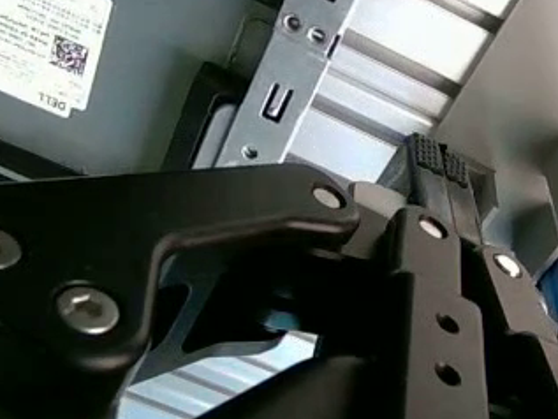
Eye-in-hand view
Question: Estimate depth: pixel <6, 194>. Tell me briefly.
Answer: From where the picture was taken, pixel <6, 194> is about 87 millimetres away.

Question: Estimate depth: pixel <168, 194>. Tell me briefly.
Answer: From where the picture was taken, pixel <168, 194> is about 100 millimetres away.

Question: Estimate depth: pixel <76, 287>. Tell me briefly.
Answer: From where the picture was taken, pixel <76, 287> is about 79 millimetres away.

Question: Estimate depth: pixel <134, 219>. Tell me briefly.
Answer: From where the picture was taken, pixel <134, 219> is about 92 millimetres away.

